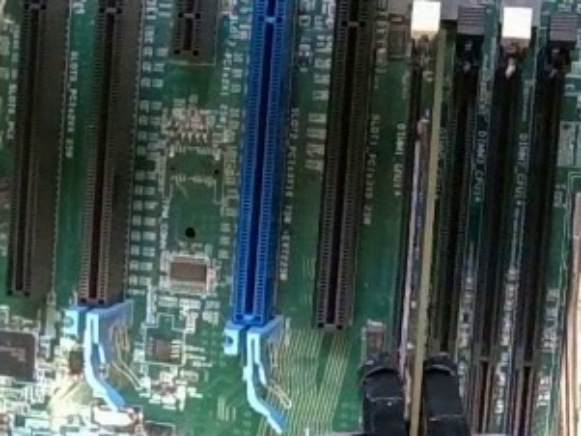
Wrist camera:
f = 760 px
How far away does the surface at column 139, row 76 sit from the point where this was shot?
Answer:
0.200 m
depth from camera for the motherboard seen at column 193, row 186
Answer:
0.201 m
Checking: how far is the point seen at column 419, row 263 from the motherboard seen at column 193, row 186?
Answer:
0.062 m
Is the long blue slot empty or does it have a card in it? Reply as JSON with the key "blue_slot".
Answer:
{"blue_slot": "empty"}
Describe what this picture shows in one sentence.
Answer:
A close view of a green computer circuit board with several long black slots, one bright blue slot, light blue latches, and dark gripper tips around a thin upright board at the lower right.
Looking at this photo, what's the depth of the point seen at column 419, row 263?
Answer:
0.188 m
